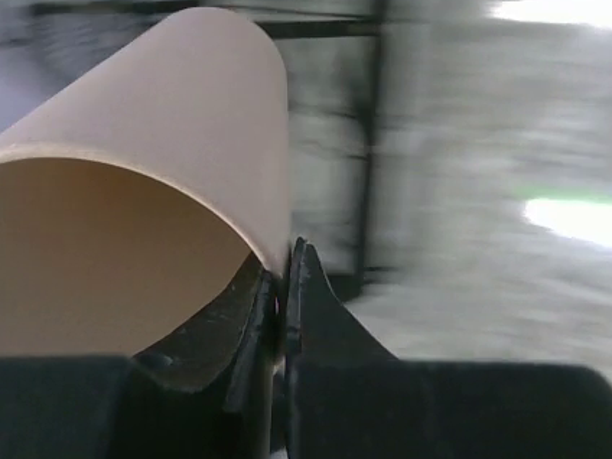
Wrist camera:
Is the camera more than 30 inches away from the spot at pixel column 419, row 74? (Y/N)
N
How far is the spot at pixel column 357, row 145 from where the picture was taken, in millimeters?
About 532 millimeters from the camera.
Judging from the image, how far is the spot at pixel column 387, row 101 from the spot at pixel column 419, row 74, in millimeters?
About 42 millimeters.
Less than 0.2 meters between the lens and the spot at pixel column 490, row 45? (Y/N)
N
